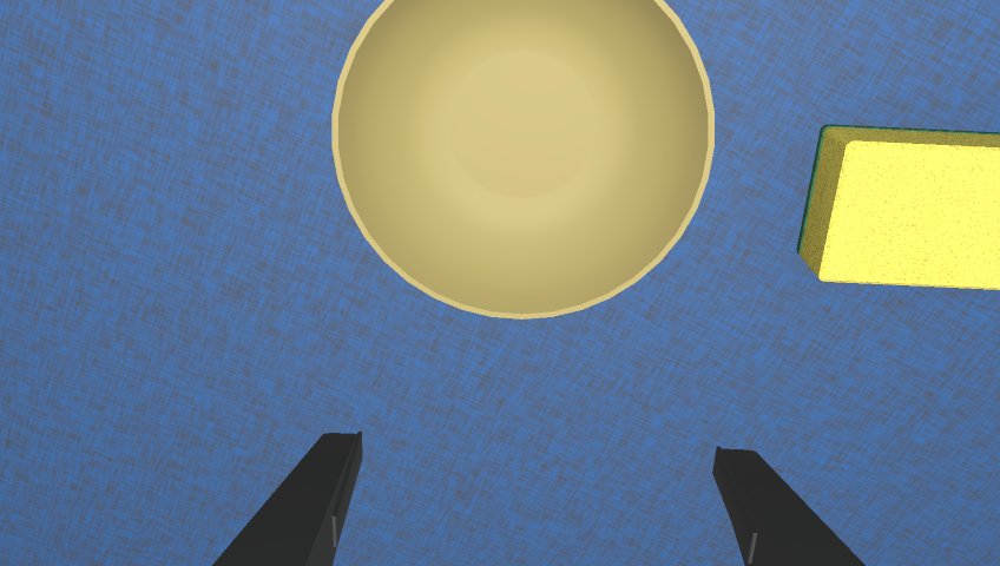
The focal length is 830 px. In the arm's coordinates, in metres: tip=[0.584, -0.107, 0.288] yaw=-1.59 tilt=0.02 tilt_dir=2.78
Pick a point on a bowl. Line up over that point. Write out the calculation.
Bowl: at (522, 146)
Where the gripper would land: (524, 126)
Error right in the picture ≈ 0.000 m
Error up in the picture ≈ -0.010 m
Picture right, in the arm's axes = (cos(yaw), sin(yaw)) = (cos(-1.59), sin(-1.59)) = (-0.019, -1.000)
Picture up, in the arm's axes = (-sin(yaw), cos(yaw)) = (1.000, -0.019)
Move = error right * picture right + error up * picture up = 0.000 * (-0.019, -1.000) + (-0.010) * (1.000, -0.019) = (-0.010, 0.000) m
Target = tip + move = (0.584, -0.107) + (-0.010, 0.000) = (0.574, -0.107) m
Distance to move = sqrt((-0.010)^2 + 0.000^2) = 0.010 m
Lined up to begin with (within 0.02 m)? 0.010 < 0.02, so yes
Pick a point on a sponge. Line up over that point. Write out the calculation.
Sponge: at (903, 208)
Where the gripper would land: (524, 126)
Error right in the picture ≈ 0.187 m
Error up in the picture ≈ -0.023 m
Picture right, in the arm's axes = (cos(yaw), sin(yaw)) = (cos(-1.59), sin(-1.59)) = (-0.019, -1.000)
Picture up, in the arm's axes = (-sin(yaw), cos(yaw)) = (1.000, -0.019)
Move = error right * picture right + error up * picture up = 0.187 * (-0.019, -1.000) + (-0.023) * (1.000, -0.019) = (-0.027, -0.187) m
Target = tip + move = (0.584, -0.107) + (-0.027, -0.187) = (0.557, -0.294) m
Distance to move = sqrt((-0.027)^2 + (-0.187)^2) = 0.189 m
Lined up to begin with (within 0.02 m)? 0.189 >= 0.02, so no
